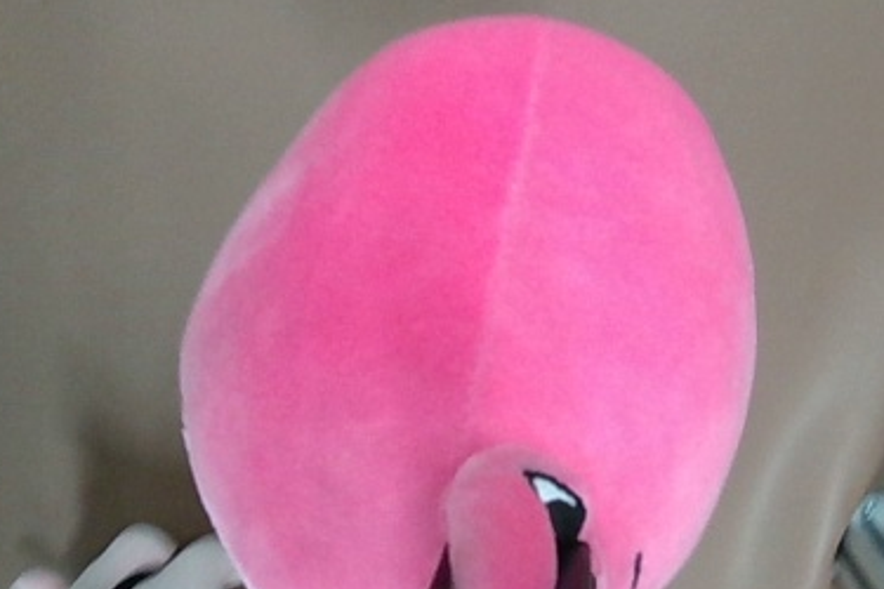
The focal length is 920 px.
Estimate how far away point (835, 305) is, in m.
0.614
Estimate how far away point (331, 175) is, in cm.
17.9
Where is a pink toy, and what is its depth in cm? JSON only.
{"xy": [470, 314], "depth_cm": 16.0}
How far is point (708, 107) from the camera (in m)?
0.544
